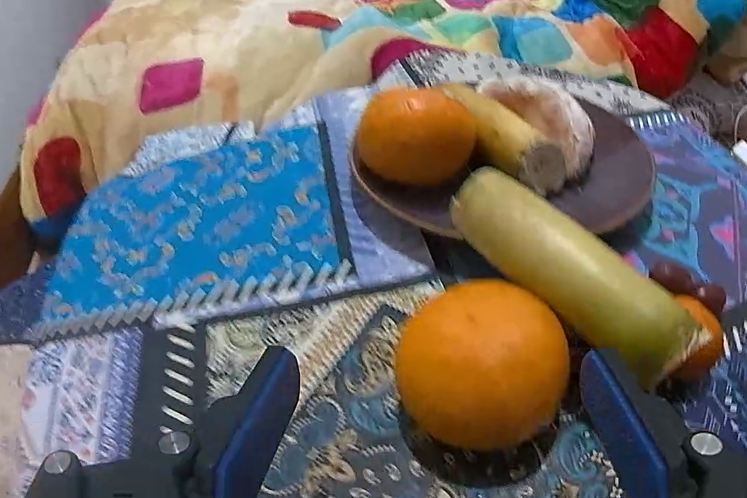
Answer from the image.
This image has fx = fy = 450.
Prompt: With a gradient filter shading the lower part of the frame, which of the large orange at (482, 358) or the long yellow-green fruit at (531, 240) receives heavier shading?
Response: the large orange

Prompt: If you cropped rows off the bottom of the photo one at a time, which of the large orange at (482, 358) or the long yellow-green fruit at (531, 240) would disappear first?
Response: the large orange

